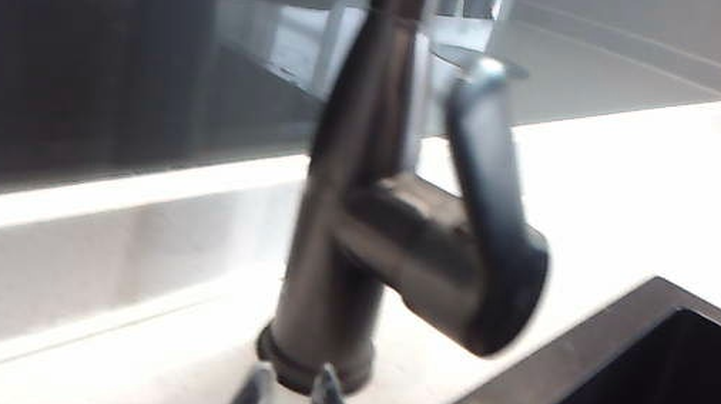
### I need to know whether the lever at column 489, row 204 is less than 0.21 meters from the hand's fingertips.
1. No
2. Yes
2.

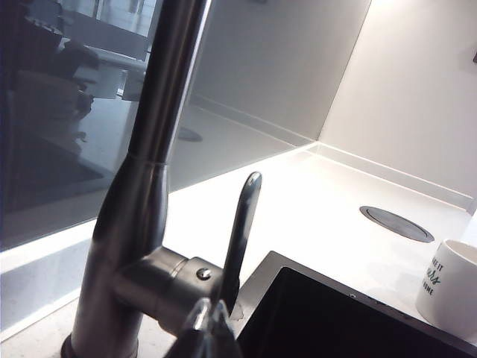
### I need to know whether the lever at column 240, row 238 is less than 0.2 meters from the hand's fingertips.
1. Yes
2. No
1.

